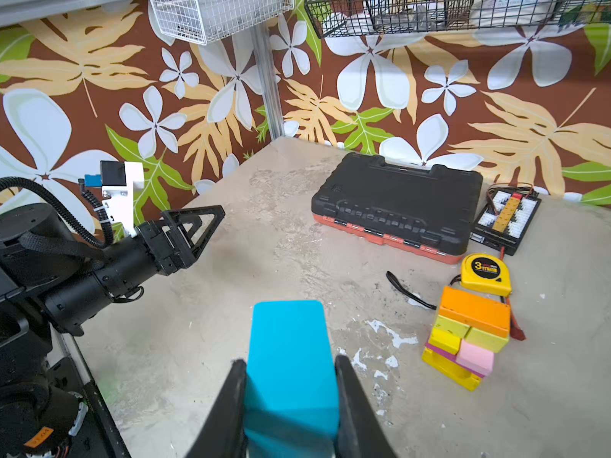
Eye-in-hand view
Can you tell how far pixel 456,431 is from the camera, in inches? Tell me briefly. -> Along the camera's viewing axis, pixel 456,431 is 11.6in out.
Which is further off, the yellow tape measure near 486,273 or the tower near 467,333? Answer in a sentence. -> In terms of distance to the camera, between the yellow tape measure near 486,273 and the tower near 467,333 the larger belongs to the yellow tape measure.
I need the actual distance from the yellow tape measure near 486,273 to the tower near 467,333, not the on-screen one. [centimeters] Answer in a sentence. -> The real-world distance between the yellow tape measure near 486,273 and the tower near 467,333 is approximately 14.2cm.
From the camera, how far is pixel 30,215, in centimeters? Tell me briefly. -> The depth of pixel 30,215 is 21.8cm.
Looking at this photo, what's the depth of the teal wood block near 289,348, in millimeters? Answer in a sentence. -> From the viewpoint of this photo, the teal wood block near 289,348 is 91mm away.
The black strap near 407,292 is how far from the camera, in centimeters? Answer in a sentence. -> In this image, the depth of the black strap near 407,292 is roughly 40.6cm.
